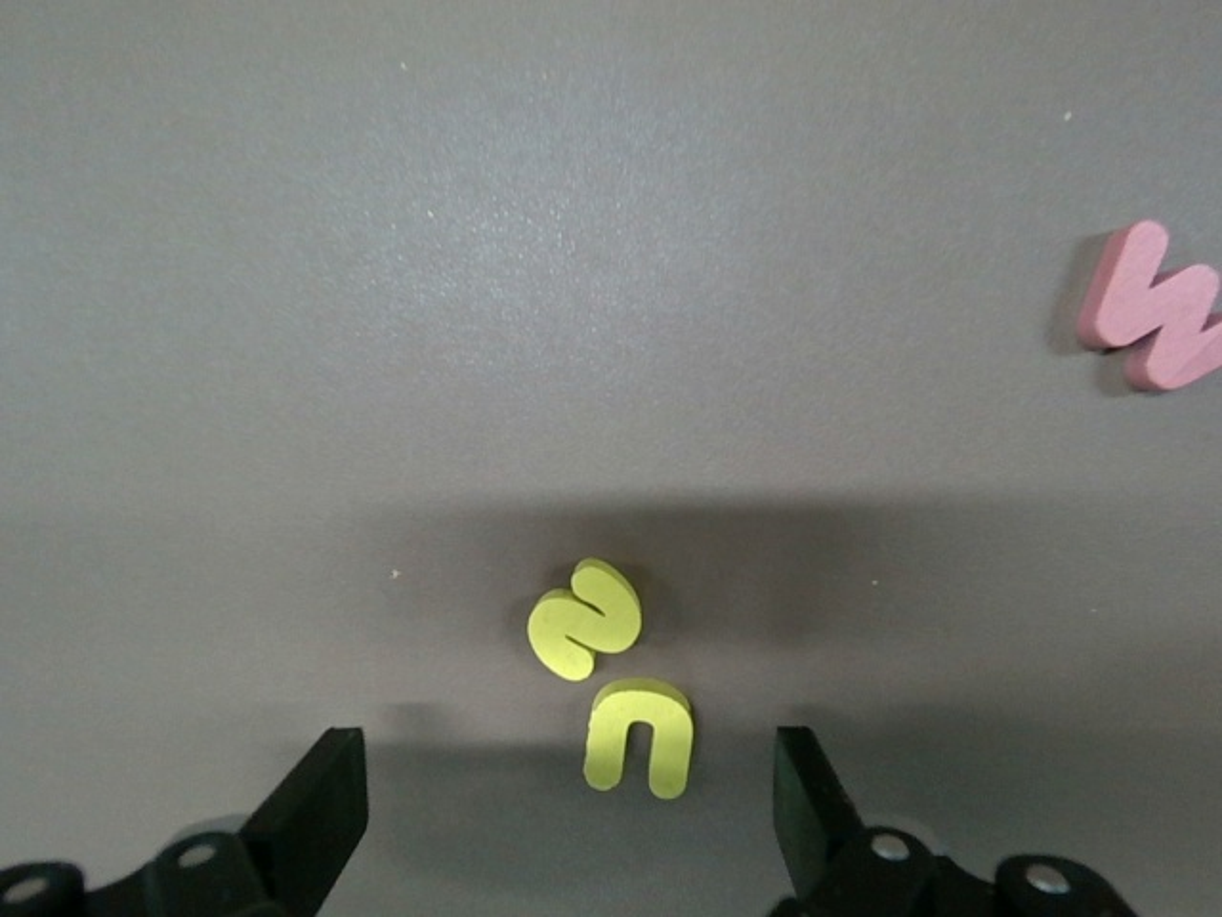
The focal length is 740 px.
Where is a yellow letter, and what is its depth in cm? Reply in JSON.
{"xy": [631, 702], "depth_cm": 16.1}
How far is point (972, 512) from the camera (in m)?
0.161
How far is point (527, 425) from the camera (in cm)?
16.3
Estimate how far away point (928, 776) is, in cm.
16.7
